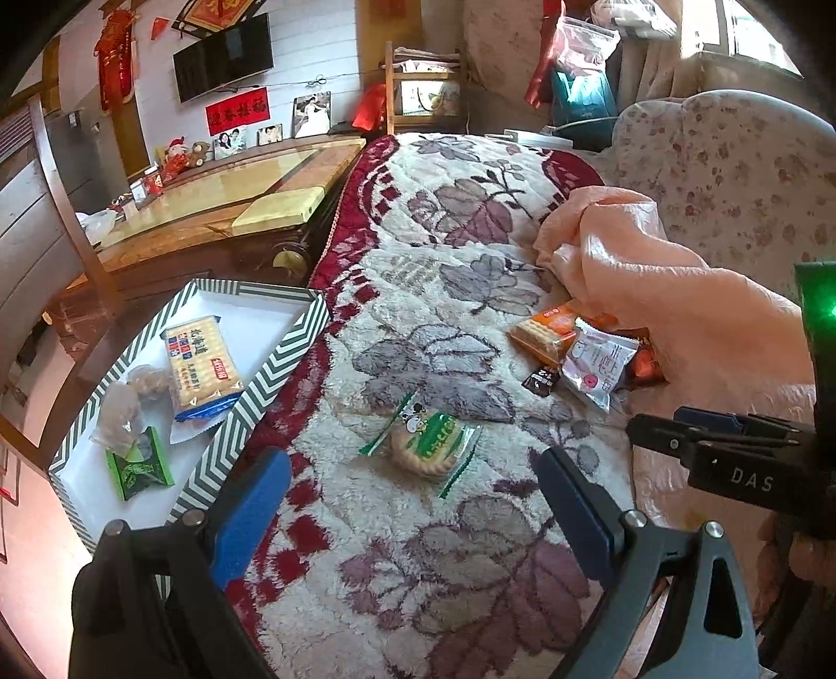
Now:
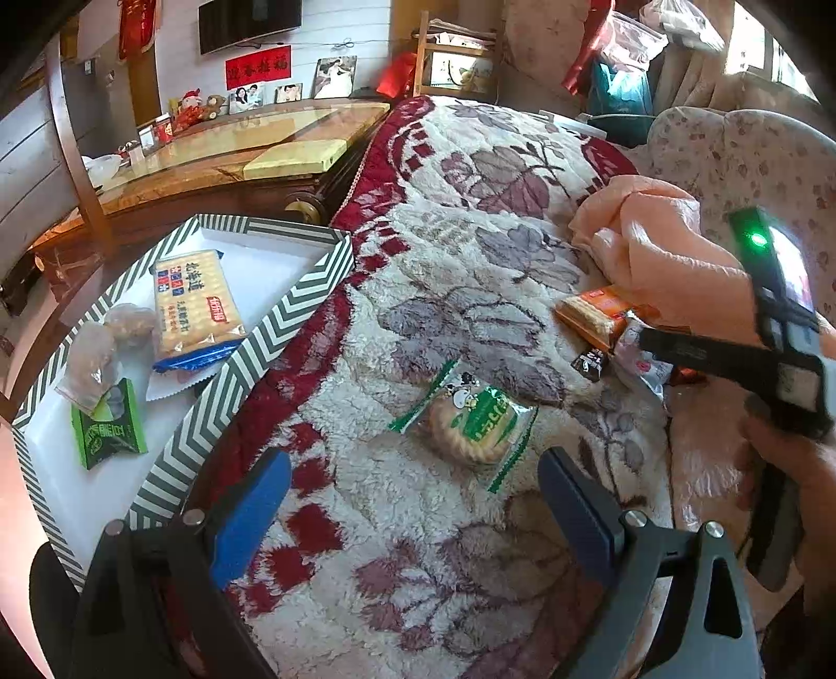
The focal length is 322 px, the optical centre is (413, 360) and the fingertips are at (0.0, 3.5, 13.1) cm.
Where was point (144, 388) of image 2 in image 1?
[167, 434]
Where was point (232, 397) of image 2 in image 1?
[238, 437]
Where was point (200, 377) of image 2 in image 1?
[212, 423]
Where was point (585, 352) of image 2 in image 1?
[537, 370]
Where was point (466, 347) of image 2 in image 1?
[423, 380]
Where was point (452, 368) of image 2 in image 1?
[409, 400]
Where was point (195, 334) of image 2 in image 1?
[205, 390]
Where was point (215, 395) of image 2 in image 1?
[224, 436]
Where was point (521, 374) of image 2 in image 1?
[471, 399]
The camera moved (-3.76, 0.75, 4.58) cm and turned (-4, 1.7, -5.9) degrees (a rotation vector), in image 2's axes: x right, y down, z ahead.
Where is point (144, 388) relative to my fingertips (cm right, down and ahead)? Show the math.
In image 1: (167, 434)
Lens distortion: too large to triangulate
Depth by eye ≈ 18.4 cm
Right of the camera ≈ -20.9 cm
Down from the camera ≈ 2.2 cm
From the fingertips = (right, down, depth) - fingertips = (-20.9, 2.2, 18.4) - (0.0, 3.5, 13.1) = (-20.9, -1.3, 5.3) cm
Would the fingertips close on that exact spot? no
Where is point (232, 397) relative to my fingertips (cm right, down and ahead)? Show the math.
In image 1: (238, 437)
Lens distortion: too large to triangulate
Depth by eye ≈ 17.0 cm
Right of the camera ≈ -10.8 cm
Down from the camera ≈ 2.2 cm
From the fingertips = (right, down, depth) - fingertips = (-10.8, 2.2, 17.0) - (0.0, 3.5, 13.1) = (-10.8, -1.3, 3.9) cm
Would the fingertips close on that exact spot? no
